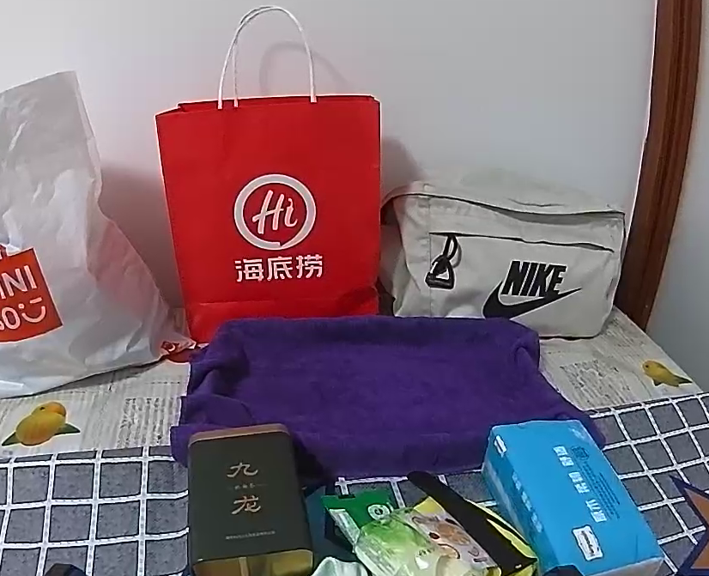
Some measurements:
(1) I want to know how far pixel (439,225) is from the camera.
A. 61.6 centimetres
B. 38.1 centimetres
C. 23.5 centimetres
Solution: A
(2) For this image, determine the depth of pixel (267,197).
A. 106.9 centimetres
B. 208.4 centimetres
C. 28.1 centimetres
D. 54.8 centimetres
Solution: D
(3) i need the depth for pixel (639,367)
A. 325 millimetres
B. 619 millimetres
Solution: B
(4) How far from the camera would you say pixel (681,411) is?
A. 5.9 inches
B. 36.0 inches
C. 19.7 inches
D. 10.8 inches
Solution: C
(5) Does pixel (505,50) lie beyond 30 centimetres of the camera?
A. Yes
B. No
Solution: A
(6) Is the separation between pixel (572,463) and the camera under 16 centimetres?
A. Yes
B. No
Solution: B
